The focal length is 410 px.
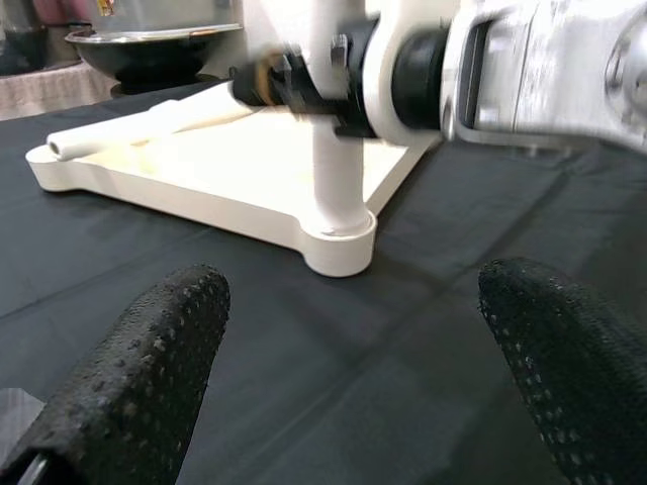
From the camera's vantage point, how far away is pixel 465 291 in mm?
279

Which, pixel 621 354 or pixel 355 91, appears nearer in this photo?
pixel 621 354

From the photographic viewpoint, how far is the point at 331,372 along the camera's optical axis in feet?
0.730

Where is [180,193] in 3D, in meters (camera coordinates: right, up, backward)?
(-0.122, 0.039, -0.339)

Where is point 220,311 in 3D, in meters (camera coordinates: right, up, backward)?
(-0.025, -0.016, -0.094)

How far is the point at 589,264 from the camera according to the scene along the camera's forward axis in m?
0.303

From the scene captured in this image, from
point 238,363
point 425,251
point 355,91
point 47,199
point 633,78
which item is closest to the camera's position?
point 633,78

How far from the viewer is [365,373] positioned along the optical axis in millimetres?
221

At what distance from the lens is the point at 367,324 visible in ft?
0.831

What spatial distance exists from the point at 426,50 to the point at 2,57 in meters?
1.155

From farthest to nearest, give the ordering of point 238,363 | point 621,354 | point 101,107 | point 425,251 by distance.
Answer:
point 101,107 > point 425,251 > point 238,363 > point 621,354

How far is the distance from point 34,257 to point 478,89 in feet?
1.105

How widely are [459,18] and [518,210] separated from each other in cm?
26.3

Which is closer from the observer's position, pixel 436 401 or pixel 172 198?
pixel 436 401

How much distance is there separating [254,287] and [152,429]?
0.733 ft

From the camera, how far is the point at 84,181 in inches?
15.39

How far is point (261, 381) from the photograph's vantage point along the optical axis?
218 millimetres

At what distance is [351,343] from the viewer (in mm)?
240

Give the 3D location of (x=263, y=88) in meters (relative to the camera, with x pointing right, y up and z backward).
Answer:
(-0.034, 0.080, -0.217)

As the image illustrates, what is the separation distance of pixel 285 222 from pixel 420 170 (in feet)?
0.708

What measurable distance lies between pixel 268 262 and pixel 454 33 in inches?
8.11

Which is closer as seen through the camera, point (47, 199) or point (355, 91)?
point (355, 91)

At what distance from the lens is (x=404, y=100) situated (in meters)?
0.175
